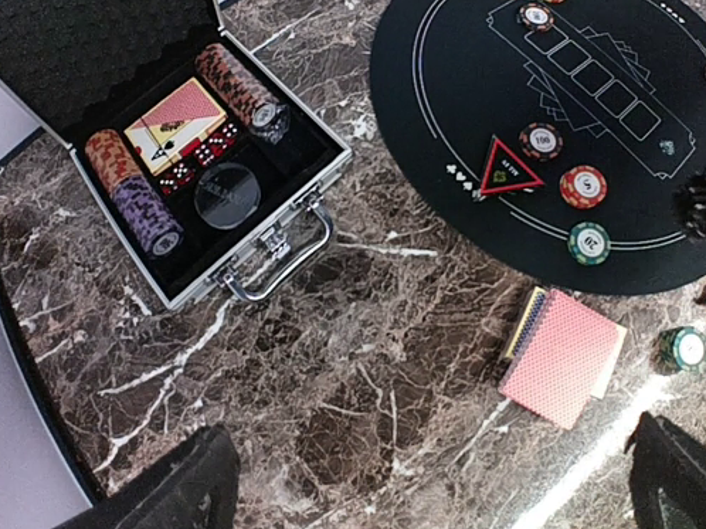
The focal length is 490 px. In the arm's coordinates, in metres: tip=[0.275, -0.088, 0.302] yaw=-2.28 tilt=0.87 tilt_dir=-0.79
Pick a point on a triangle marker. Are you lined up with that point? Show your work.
Triangle marker: at (506, 175)
Going straight down, the gripper lands at: (398, 426)
Gap right in the picture ≈ 0.097 m
Gap up in the picture ≈ 0.218 m
Picture right, in the arm's axes = (cos(yaw), sin(yaw)) = (cos(-2.28), sin(-2.28)) = (-0.651, -0.759)
Picture up, in the arm's axes = (-sin(yaw), cos(yaw)) = (0.759, -0.651)
Move = gap right * picture right + gap up * picture up = 0.097 * (-0.651, -0.759) + 0.218 * (0.759, -0.651) = (0.102, -0.216) m
New position = tip + move = (0.275, -0.088) + (0.102, -0.216) = (0.377, -0.304) m
Length of the move = sqrt(0.102^2 + (-0.216)^2) = 0.239 m
Lined up (within 0.02 m)? 0.239 >= 0.02, so no
